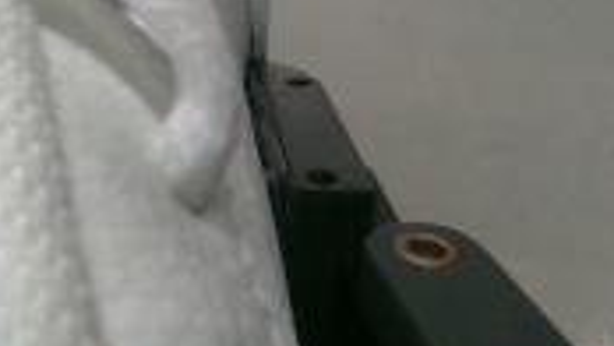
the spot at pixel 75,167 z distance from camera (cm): 6.3
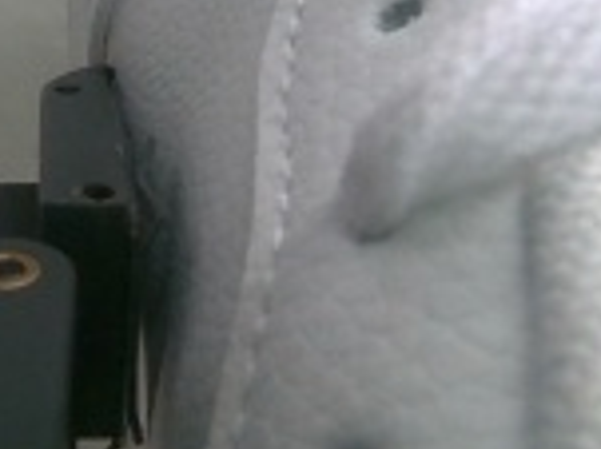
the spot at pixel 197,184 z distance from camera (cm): 9.1
